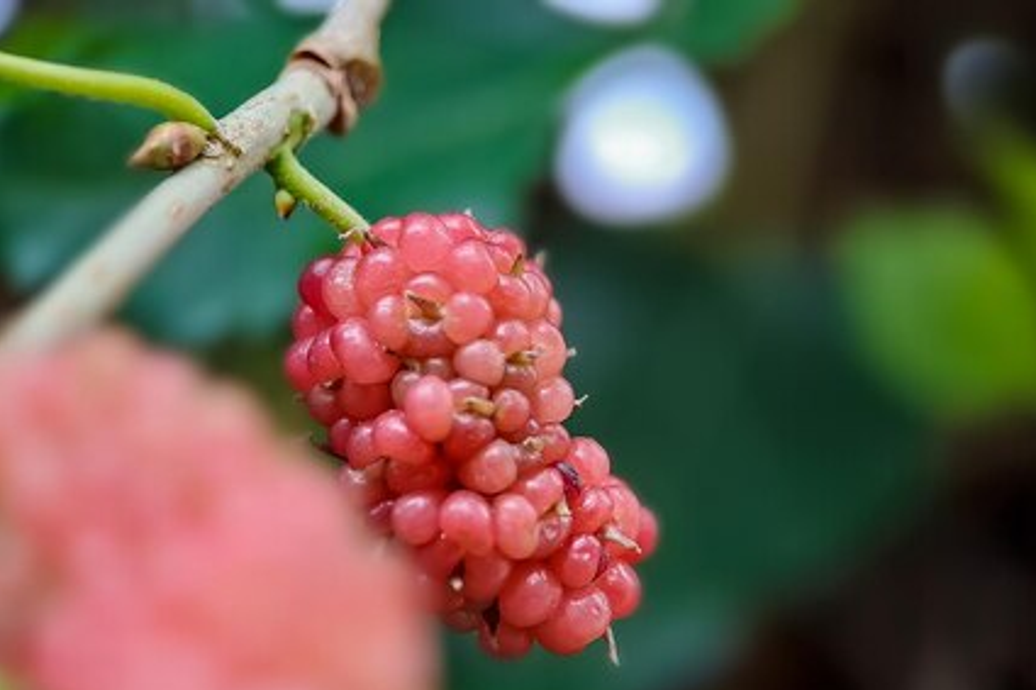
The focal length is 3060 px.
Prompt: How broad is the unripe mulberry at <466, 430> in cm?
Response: 1.2 cm

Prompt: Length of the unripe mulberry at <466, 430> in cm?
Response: 2.2 cm

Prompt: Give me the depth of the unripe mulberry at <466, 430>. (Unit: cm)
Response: 14.3 cm

